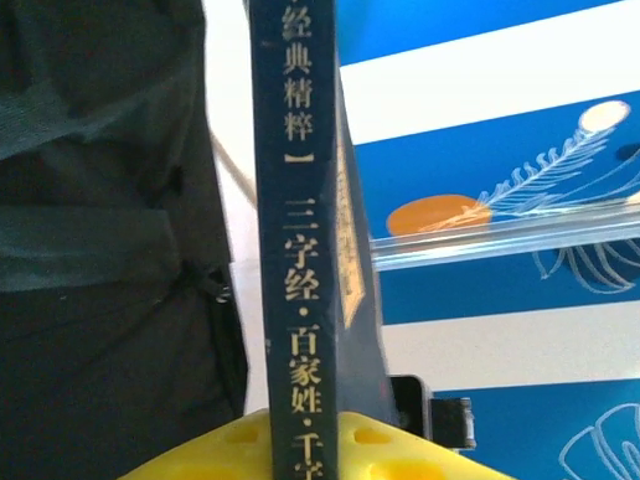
### Could you check if the point at (x=421, y=474) is closer to the camera than 100 millimeters? (yes/no)
Yes.

### Is it the case that the backpack at (x=53, y=271) is closer to the camera than the point at (x=349, y=465)? (yes/no)
No.

### Please tell me the depth of the book at (x=295, y=208) as seen from the camera. I need it in mm.
59

### Which would the camera see as farther away: the point at (x=176, y=428) or the point at (x=613, y=19)?
point at (x=613, y=19)

### The backpack at (x=53, y=271) to the book at (x=295, y=208), how far, in mm?
201

### Give me the depth of the point at (x=217, y=448). I need it in mm.
74

### What's the depth of the point at (x=30, y=268) in this frame, in mm?
206

